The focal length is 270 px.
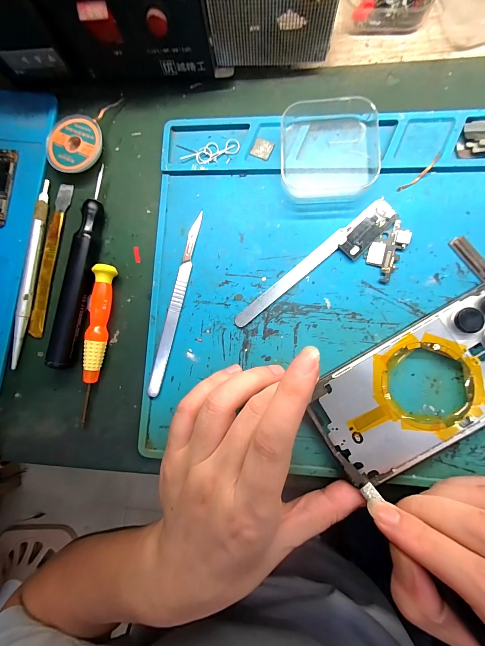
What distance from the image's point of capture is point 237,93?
208 mm

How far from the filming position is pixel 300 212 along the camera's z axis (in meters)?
0.193

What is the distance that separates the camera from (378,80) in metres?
0.198

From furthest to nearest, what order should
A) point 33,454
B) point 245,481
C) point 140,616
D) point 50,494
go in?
point 50,494 > point 33,454 > point 140,616 > point 245,481

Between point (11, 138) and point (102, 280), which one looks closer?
point (102, 280)

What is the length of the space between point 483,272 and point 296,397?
0.156 meters

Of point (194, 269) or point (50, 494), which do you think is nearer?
point (194, 269)

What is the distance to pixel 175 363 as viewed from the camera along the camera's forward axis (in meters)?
0.193

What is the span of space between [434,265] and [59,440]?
0.292m

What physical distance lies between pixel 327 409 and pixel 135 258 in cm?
17.3

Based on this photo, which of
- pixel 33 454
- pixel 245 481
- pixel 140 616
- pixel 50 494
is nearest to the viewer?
pixel 245 481

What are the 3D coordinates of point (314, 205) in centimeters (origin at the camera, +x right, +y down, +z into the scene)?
(5.1, -8.4, 19.3)

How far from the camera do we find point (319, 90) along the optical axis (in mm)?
199

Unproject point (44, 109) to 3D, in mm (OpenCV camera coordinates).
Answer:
(-158, -170, 216)

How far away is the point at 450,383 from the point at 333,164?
0.544 ft

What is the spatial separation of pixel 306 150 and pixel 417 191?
8.1 cm

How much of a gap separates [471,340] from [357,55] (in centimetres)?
22.2

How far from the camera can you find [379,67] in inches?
7.86

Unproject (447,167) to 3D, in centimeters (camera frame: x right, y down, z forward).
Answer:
(13.8, -10.4, 18.1)

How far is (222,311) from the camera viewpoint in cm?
19.3

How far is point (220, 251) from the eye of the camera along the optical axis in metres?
0.197

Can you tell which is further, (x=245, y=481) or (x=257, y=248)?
(x=257, y=248)

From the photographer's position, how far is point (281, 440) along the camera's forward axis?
12.6 cm
